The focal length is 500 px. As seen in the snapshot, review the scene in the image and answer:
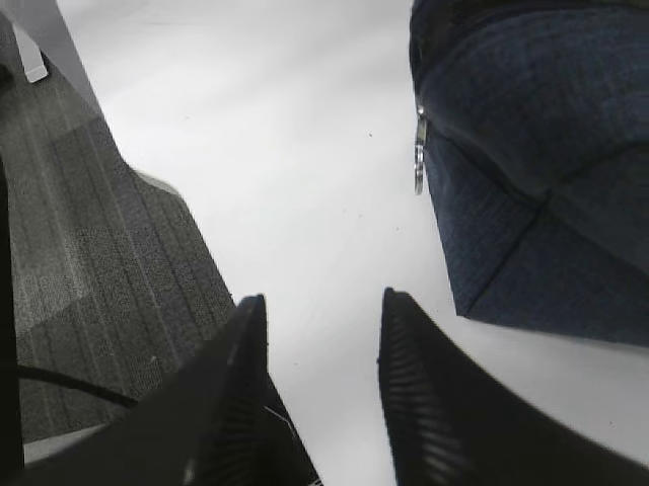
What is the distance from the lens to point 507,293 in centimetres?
21.8

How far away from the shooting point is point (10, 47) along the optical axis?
6.074ft

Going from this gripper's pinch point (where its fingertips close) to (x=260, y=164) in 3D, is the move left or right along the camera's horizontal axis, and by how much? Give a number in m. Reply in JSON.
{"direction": "left", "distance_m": 0.043}

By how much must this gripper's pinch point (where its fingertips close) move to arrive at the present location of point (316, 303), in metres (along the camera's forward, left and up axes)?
(0.153, 0.004, -0.018)

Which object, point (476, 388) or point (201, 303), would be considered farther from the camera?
point (201, 303)

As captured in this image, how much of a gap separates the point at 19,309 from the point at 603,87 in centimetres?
146.7

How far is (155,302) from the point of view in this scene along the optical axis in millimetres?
1203

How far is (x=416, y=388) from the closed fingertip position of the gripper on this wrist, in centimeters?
3.8

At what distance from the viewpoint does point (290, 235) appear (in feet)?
0.979

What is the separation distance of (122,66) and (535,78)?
0.370 metres

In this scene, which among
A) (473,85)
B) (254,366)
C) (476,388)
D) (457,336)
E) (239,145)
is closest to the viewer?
(476,388)

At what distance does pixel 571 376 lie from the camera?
230 mm

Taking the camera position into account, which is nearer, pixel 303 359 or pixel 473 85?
pixel 473 85

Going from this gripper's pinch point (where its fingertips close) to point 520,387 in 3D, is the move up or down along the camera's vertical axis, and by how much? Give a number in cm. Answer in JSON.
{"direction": "down", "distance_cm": 5.0}

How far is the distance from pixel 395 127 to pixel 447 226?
0.110m

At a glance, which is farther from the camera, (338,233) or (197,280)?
(197,280)

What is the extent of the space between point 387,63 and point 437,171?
0.507 feet

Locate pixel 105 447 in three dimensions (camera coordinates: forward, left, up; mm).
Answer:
(64, 28, -28)

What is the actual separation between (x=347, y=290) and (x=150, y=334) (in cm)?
101.1

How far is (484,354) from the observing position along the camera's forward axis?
9.56 inches

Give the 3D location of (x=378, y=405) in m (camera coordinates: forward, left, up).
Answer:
(0.242, -0.025, -0.088)

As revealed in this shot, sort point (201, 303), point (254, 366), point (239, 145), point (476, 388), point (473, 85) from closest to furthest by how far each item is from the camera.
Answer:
point (476, 388) < point (254, 366) < point (473, 85) < point (239, 145) < point (201, 303)

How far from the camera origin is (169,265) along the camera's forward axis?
1.245m

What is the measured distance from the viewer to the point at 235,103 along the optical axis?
36.1cm

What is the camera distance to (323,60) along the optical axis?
1.202 feet

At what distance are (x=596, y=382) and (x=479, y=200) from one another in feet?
0.343

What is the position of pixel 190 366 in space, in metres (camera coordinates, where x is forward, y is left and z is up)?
(0.085, 0.023, -0.024)
